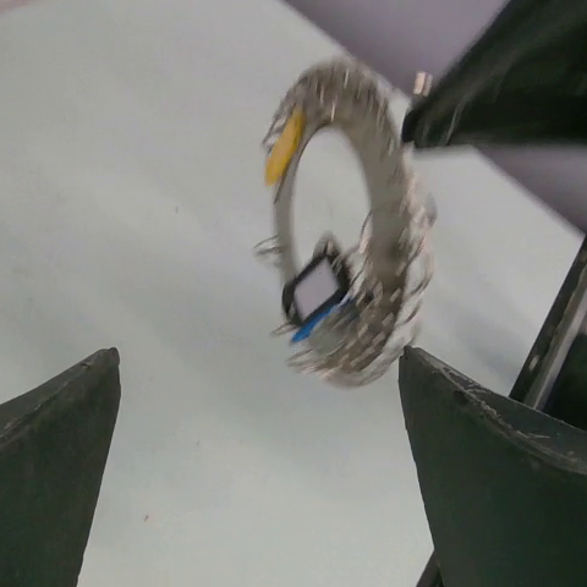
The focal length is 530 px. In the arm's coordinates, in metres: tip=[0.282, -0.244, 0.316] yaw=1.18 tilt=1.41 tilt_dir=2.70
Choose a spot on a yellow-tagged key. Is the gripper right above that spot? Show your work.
Yellow-tagged key: at (285, 146)
Going straight down, the gripper lands at: (149, 515)
Offset right in the image ≈ 0.020 m
Offset up in the image ≈ 0.117 m
Image right, in the arm's axes = (cos(yaw), sin(yaw)) = (cos(1.18), sin(1.18)) = (0.381, 0.925)
Image up, in the arm's axes = (-sin(yaw), cos(yaw)) = (-0.925, 0.381)
Move = offset right × image right + offset up × image up = 0.020 × (0.381, 0.925) + 0.117 × (-0.925, 0.381) = (-0.101, 0.063) m
Target = tip + move = (0.282, -0.244) + (-0.101, 0.063) = (0.181, -0.181) m
Length of the move = √((-0.101)² + 0.063²) = 0.119 m
Lined up (within 0.02 m)? 0.119 ≥ 0.02, so no
